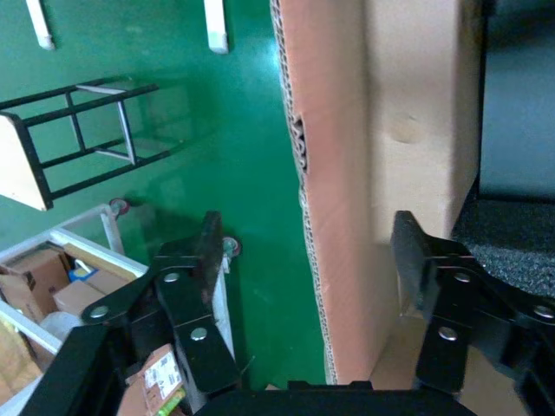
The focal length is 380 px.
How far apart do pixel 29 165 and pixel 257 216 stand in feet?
2.454

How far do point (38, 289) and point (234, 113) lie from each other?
3.167 feet

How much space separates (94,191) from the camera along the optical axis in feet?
6.577

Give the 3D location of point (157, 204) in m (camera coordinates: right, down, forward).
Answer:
(-0.558, -0.018, 1.755)

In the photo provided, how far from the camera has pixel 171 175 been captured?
160.4 centimetres

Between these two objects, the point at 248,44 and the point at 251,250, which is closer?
the point at 248,44

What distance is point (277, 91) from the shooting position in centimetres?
115.3

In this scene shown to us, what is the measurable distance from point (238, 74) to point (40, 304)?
3.583 feet

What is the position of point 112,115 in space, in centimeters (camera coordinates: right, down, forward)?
(-70.5, -39.4, 160.9)

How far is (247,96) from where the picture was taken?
121.9cm

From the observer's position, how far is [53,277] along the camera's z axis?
1417 millimetres

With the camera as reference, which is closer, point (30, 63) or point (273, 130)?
point (273, 130)

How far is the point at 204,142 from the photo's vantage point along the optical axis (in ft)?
4.642

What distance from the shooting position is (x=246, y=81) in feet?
3.917

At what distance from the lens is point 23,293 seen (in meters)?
1.364

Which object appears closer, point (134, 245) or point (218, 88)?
point (218, 88)

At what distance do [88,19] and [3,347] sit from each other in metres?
1.433
